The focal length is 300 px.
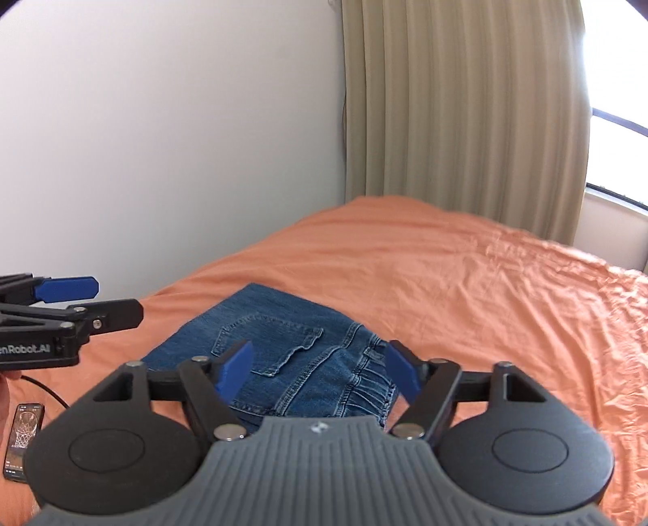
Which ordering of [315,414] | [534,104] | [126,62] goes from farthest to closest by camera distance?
[534,104]
[126,62]
[315,414]

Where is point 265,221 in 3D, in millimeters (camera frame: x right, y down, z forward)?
(-270, -240, 1414)

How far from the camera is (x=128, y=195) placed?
831 millimetres

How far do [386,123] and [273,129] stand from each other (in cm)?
67.6

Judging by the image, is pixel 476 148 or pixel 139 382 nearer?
pixel 139 382

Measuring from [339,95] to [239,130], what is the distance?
82.9 cm

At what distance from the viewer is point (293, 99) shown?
4.367 ft

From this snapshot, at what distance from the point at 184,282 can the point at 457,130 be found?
1460 millimetres

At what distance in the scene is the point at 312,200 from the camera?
1673mm

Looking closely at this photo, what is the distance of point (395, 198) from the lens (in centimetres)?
114.8

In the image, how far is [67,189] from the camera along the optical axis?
2.114 ft

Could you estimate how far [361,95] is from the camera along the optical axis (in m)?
1.573

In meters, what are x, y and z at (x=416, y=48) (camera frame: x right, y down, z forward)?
(0.512, -1.210, 1.251)

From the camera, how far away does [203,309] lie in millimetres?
550

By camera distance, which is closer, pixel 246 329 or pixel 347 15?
pixel 246 329

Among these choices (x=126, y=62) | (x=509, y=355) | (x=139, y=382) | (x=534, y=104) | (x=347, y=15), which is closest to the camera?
(x=139, y=382)

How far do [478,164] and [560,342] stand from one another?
119.6 centimetres

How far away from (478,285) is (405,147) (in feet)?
3.980

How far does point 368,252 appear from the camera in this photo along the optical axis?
2.443 feet

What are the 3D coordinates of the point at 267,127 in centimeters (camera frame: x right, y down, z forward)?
(-24.8, -66.2, 125.6)

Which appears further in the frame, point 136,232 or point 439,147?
point 439,147

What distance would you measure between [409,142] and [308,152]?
56.4 cm

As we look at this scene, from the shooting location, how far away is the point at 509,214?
1.325 m
